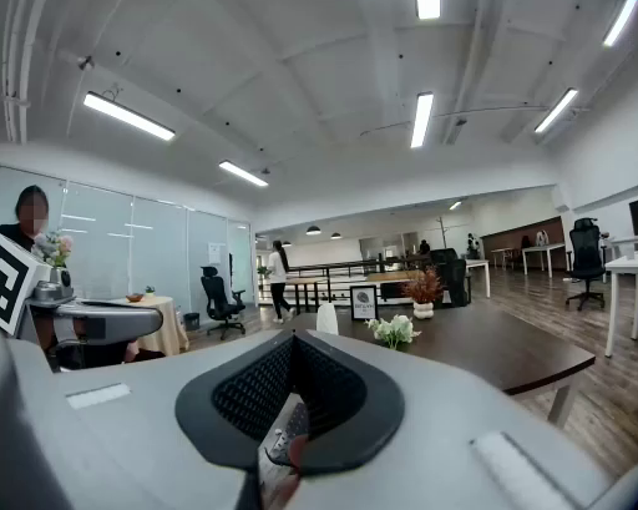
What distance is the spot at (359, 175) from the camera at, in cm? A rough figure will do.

397 cm or so.

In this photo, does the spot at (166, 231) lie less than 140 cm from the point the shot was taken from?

no

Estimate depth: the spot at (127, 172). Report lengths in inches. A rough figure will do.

It's roughly 78 in from the lens.

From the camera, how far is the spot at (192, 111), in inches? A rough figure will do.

Estimated at 82 in.

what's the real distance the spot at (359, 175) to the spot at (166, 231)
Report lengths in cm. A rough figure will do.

406 cm

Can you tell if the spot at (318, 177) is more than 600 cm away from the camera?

no

